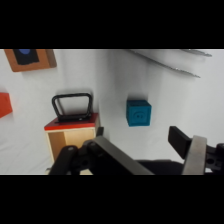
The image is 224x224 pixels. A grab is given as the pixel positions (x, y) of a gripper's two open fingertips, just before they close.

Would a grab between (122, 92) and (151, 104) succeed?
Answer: No

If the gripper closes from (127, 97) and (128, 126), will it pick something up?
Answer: Yes

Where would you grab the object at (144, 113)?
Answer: [[120, 112], [153, 113]]

